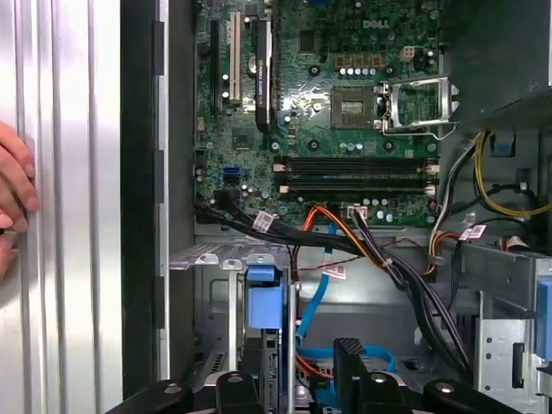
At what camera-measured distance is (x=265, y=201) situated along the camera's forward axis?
14.36 inches

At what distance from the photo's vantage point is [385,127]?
0.36m

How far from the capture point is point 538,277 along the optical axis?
21.9cm

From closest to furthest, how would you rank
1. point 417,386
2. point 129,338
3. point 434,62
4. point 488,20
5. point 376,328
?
1. point 129,338
2. point 488,20
3. point 417,386
4. point 434,62
5. point 376,328

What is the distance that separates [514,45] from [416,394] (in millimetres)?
256

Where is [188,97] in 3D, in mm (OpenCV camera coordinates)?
(-81, -102, 338)

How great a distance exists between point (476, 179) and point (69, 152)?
41.9 cm

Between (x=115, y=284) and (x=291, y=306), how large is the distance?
9.56 inches

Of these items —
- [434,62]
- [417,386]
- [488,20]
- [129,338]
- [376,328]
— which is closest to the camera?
[129,338]

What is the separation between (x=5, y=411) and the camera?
0.39m

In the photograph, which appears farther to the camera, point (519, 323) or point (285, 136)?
point (285, 136)

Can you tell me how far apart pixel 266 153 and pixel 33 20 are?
295mm

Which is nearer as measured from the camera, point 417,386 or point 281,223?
point 281,223

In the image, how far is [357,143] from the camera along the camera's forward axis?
0.36 metres

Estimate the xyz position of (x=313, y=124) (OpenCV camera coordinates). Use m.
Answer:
(0.037, -0.083, 0.365)

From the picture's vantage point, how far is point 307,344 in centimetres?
38.4

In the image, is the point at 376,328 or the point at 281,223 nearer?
the point at 281,223

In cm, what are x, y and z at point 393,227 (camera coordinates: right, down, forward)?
(12.1, 2.2, 37.1)

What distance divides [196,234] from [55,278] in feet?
0.55

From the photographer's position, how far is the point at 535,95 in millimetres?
235

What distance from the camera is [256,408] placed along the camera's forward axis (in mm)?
92

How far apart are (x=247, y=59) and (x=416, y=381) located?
1.166ft

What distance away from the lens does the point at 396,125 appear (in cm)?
35.4
